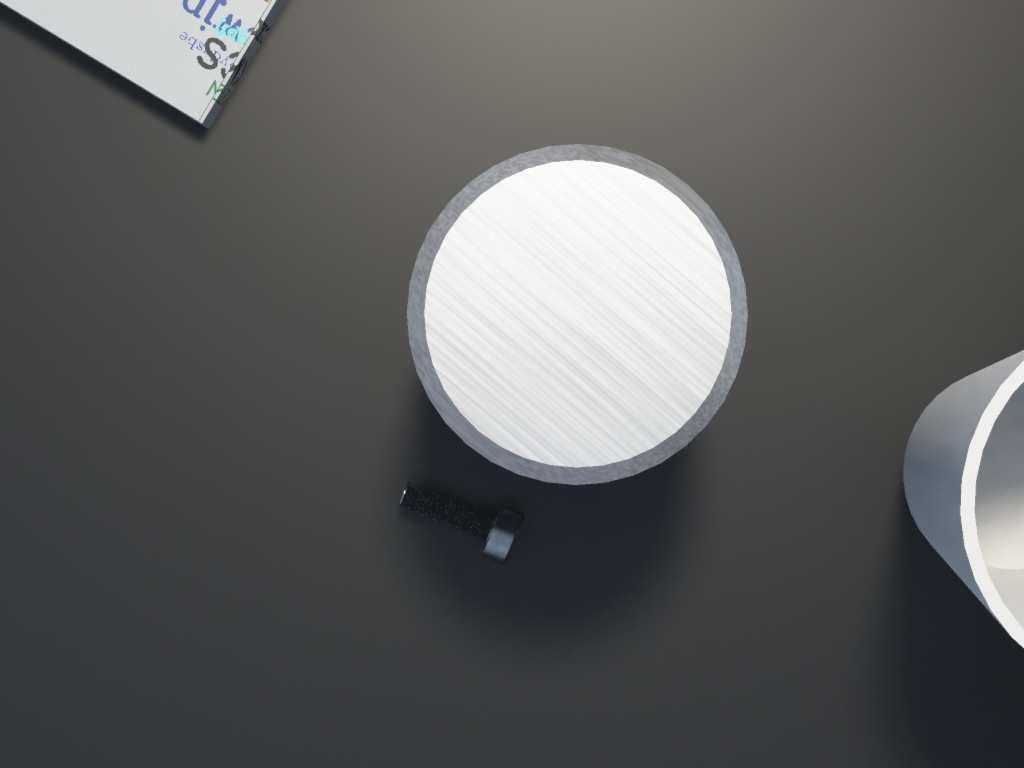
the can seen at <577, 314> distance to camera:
385 millimeters
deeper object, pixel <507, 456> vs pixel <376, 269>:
Pixel <376, 269>
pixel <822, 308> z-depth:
495 millimeters
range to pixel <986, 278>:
495 millimeters
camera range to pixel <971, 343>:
495 millimeters
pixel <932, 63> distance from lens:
494 millimeters
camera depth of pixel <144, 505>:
495 millimeters
